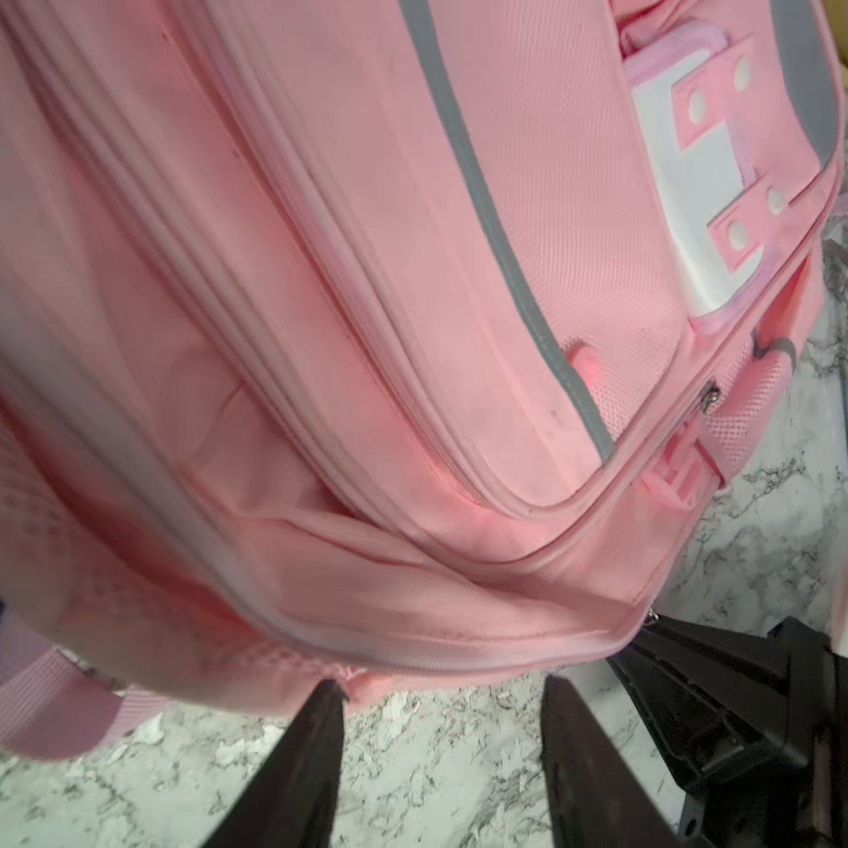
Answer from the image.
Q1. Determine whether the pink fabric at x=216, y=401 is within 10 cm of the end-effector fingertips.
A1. Yep

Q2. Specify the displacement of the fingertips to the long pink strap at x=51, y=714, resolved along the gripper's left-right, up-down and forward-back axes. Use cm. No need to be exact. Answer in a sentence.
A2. Along the gripper's own axes, the long pink strap at x=51, y=714 is offset from the fingertips by 11 cm left, 4 cm down and 2 cm forward.

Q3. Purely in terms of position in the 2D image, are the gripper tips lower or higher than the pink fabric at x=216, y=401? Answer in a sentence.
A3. In the 2D image, the gripper tips appear lower than the pink fabric at x=216, y=401.

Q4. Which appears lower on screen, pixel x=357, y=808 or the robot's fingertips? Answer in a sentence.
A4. Pixel x=357, y=808 is lower in the photo.

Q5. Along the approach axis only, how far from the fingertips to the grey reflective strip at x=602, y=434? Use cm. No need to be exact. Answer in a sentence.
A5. Measured along the approach axis, the fingertips are short of the grey reflective strip at x=602, y=434 by 9 cm.

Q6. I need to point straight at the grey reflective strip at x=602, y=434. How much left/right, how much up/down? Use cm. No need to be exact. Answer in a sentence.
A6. The alignment correction needed for the grey reflective strip at x=602, y=434 in the end effector's frame is 7 cm right and 1 cm up.

